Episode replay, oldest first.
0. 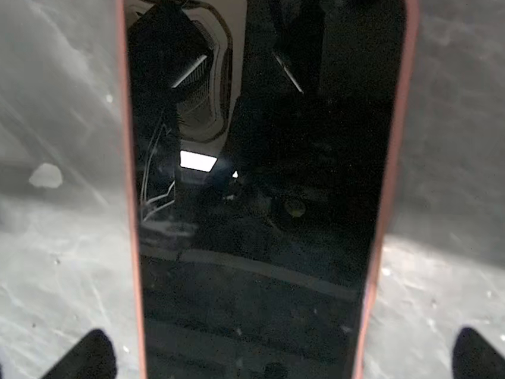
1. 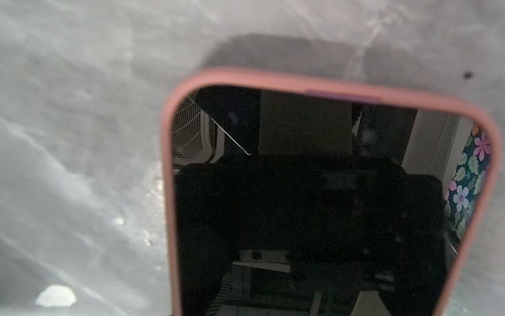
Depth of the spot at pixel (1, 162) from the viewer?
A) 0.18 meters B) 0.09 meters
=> B
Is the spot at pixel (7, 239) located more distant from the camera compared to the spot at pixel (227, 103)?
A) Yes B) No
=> A
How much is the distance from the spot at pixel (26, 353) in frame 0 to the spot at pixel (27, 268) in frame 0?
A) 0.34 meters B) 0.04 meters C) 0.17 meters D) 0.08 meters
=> B
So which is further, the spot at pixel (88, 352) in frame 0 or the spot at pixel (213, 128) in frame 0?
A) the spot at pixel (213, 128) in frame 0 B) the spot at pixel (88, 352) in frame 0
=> A
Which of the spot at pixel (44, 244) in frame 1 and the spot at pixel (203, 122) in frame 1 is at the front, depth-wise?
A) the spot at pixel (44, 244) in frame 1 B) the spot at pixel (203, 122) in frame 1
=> B
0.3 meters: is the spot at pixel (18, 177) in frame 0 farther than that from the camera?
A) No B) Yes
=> A
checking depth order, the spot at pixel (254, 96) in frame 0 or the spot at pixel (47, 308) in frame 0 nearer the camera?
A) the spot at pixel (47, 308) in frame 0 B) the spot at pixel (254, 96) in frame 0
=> B
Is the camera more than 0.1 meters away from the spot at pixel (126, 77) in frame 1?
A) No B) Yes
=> A
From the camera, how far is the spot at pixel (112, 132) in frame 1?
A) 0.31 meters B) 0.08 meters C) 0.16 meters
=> B
